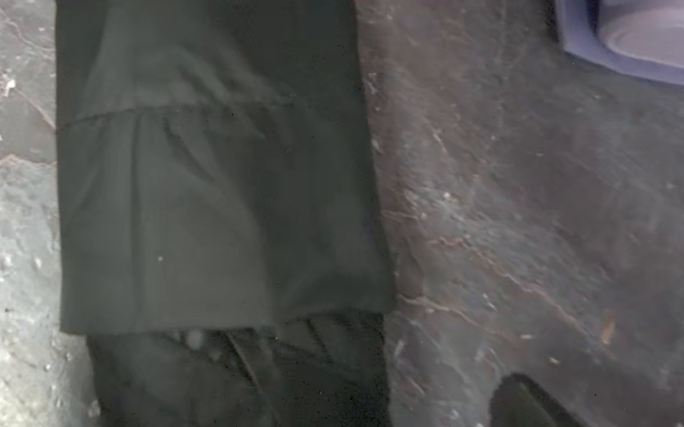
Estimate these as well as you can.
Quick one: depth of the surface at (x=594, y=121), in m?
I'd say 0.160 m.
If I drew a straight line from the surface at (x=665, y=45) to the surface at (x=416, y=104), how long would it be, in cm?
Roughly 5.8 cm in a straight line.
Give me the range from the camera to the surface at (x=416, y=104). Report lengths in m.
That's 0.150 m.
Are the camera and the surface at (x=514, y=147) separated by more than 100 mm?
yes
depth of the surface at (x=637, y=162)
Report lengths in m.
The camera is 0.162 m from the surface at (x=637, y=162).
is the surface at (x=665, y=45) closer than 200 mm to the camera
yes
